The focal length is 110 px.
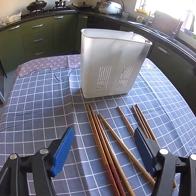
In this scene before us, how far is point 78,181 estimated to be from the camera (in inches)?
5.99

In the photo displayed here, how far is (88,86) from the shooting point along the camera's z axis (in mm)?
248

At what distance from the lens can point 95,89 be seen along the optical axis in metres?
0.26

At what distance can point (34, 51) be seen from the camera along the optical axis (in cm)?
136.8

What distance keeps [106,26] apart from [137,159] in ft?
4.16

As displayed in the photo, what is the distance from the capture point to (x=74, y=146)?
197 mm

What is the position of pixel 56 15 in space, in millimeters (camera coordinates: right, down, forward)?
(-590, -1156, 1169)

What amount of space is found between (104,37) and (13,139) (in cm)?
27.0

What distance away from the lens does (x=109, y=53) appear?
193mm

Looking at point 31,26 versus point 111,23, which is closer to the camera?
point 111,23

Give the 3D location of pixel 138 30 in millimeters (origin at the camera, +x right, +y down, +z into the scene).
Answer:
(340, -587, 781)

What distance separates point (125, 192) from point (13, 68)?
6.195ft

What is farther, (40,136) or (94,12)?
(94,12)

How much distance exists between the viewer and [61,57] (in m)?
0.41

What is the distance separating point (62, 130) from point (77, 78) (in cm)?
16.8

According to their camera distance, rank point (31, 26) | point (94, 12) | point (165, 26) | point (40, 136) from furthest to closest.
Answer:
point (94, 12) > point (31, 26) > point (165, 26) > point (40, 136)

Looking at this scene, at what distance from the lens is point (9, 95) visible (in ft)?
0.83
